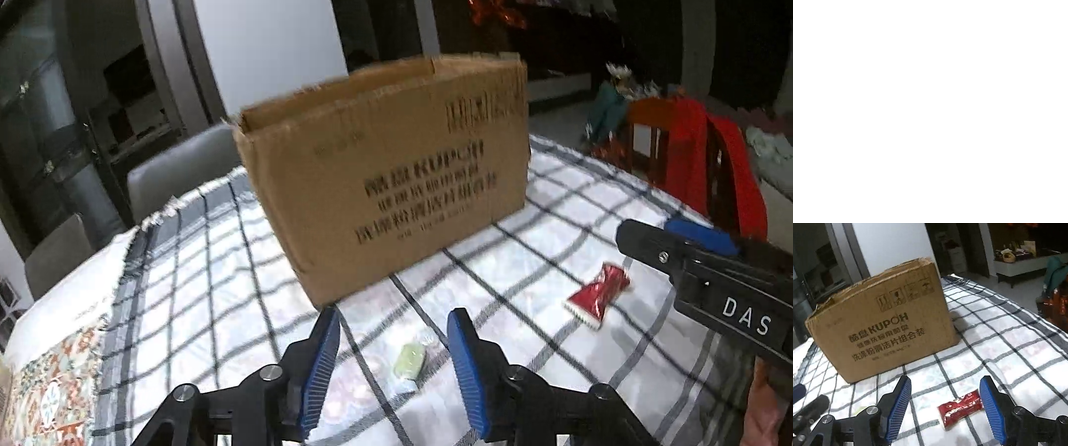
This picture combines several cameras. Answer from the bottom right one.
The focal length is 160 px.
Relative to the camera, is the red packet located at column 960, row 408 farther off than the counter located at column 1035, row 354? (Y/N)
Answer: N
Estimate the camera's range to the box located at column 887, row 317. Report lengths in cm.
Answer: 23.5 cm
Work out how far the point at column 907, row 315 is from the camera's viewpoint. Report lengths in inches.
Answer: 9.5 in
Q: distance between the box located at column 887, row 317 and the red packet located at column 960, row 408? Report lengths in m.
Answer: 0.160 m
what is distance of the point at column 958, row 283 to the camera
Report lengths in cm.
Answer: 57.4 cm
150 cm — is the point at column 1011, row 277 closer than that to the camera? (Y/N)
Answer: N
